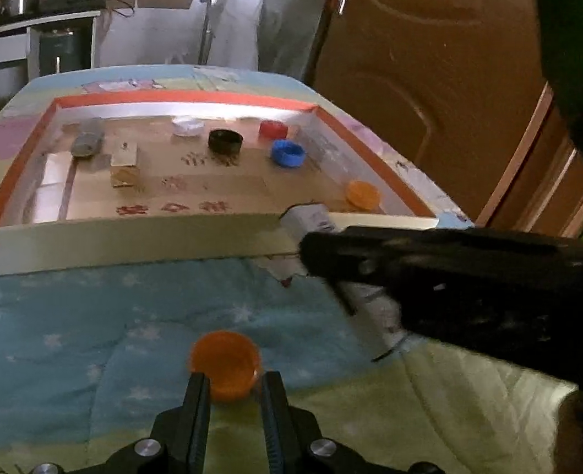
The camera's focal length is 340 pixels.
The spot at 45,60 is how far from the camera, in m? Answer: 1.183 m
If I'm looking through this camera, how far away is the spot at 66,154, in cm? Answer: 23.4 cm
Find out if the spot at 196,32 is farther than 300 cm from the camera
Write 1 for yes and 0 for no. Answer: 0
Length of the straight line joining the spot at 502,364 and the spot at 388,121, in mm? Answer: 767 mm
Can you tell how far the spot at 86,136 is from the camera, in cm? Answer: 23.8 cm
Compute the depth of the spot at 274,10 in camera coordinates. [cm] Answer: 163.5 cm
